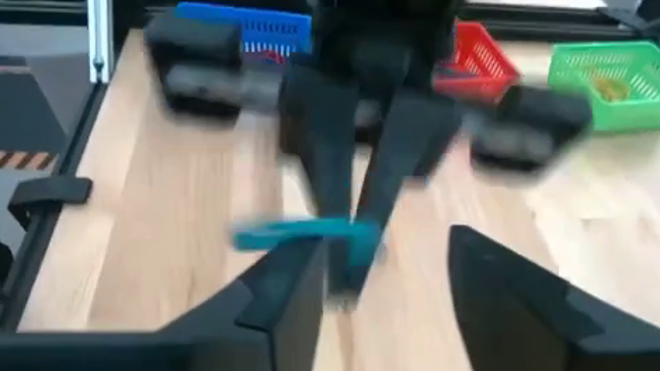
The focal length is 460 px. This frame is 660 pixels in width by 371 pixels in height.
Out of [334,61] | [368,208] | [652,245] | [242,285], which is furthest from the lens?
[652,245]

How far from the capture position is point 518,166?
22.2cm

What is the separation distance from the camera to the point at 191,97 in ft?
0.69

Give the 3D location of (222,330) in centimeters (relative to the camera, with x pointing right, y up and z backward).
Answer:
(-1.4, -1.8, -5.9)

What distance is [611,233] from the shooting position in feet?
1.38

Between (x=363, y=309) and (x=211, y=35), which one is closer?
(x=211, y=35)

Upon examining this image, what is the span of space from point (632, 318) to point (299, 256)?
53 mm

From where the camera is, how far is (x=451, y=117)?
17.9cm

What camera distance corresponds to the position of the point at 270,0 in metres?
0.58

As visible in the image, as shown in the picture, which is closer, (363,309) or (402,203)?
(363,309)

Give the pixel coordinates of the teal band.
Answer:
[305,233]

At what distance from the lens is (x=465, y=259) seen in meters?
0.09

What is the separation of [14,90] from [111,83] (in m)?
1.47

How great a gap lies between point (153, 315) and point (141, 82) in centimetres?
27.7

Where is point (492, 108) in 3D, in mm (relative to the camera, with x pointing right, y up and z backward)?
(73, 35, -200)

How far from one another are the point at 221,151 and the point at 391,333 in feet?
0.76

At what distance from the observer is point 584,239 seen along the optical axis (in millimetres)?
414

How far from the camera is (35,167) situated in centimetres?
141.6
